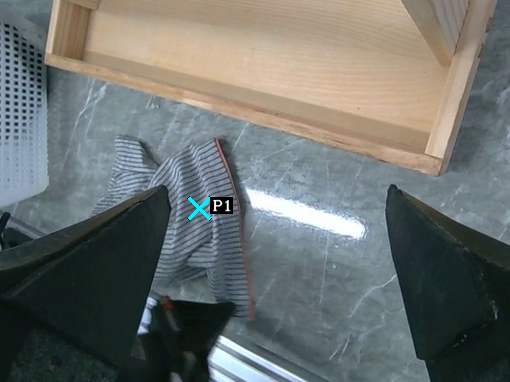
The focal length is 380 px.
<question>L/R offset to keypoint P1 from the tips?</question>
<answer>left 4.3 in</answer>
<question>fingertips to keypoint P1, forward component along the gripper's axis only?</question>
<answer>6.7 in</answer>
